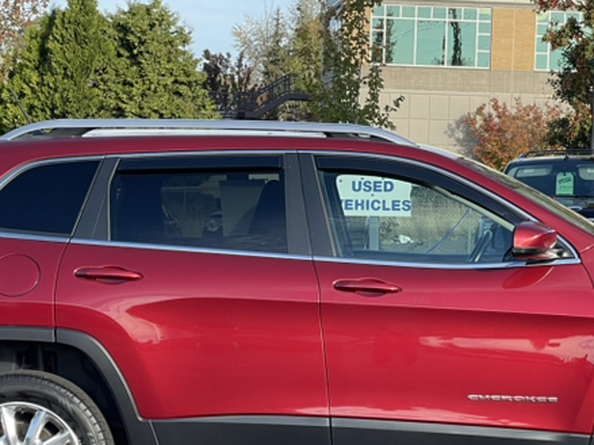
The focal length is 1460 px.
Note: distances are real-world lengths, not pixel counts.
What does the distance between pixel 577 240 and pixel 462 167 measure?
607 mm

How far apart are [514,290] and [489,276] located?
0.42ft

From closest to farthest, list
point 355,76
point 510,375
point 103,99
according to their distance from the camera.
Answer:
1. point 510,375
2. point 355,76
3. point 103,99

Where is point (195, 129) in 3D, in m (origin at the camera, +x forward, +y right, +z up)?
(6.71, -0.46, 0.42)

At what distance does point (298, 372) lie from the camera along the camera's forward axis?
6230 millimetres

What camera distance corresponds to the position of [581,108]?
80.0ft

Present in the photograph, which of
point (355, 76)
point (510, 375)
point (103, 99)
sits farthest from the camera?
point (103, 99)

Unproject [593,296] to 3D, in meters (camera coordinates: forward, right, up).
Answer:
(6.16, 1.27, -0.32)

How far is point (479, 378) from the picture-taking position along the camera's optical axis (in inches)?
243

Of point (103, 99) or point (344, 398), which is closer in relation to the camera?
point (344, 398)

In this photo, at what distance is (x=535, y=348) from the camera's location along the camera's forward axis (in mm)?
6160

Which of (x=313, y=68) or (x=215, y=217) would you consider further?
(x=313, y=68)

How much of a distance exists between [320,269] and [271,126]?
829 millimetres

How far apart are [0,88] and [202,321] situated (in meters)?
26.1

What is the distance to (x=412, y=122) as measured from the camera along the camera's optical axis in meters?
50.8

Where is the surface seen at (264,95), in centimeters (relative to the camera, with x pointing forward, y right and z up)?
(4789, -105, 413)

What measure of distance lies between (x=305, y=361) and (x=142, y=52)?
27.2 m

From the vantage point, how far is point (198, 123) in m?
6.76

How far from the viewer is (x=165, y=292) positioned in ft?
20.7

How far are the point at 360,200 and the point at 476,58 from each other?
4549 cm

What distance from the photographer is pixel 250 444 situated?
20.6ft

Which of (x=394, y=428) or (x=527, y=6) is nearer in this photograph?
(x=394, y=428)

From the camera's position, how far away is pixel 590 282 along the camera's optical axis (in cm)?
619
